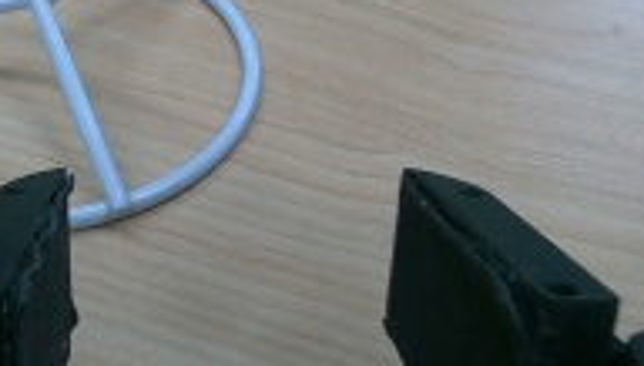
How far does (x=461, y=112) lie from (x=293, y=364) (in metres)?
0.102

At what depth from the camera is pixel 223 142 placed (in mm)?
196

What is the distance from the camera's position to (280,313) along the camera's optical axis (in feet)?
0.550

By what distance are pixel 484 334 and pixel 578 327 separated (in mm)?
10

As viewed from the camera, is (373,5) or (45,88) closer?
(45,88)

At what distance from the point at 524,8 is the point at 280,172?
12.4 cm

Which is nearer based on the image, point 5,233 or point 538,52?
point 5,233

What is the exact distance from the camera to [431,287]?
9.5 centimetres

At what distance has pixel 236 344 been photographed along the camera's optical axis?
0.160 meters

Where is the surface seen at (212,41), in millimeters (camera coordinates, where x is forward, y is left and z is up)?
(231, 35, 45)

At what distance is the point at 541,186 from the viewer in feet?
0.695

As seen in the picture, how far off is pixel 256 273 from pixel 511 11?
0.149 meters

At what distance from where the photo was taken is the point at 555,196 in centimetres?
21.0

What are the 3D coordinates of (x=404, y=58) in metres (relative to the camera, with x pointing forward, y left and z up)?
(0.242, -0.025, 0.040)

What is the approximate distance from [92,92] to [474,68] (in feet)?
0.393

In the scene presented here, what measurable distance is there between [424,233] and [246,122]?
0.115m

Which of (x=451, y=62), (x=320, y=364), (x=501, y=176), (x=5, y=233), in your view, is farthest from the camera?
(x=451, y=62)

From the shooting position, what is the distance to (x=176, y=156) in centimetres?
19.5

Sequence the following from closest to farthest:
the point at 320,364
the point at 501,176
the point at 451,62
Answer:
the point at 320,364 < the point at 501,176 < the point at 451,62

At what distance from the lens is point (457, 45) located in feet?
0.823

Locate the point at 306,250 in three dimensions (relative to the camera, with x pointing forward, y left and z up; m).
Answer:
(0.182, 0.004, -0.016)

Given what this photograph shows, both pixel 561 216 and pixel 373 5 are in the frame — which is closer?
pixel 561 216

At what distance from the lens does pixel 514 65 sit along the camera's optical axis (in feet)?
0.813
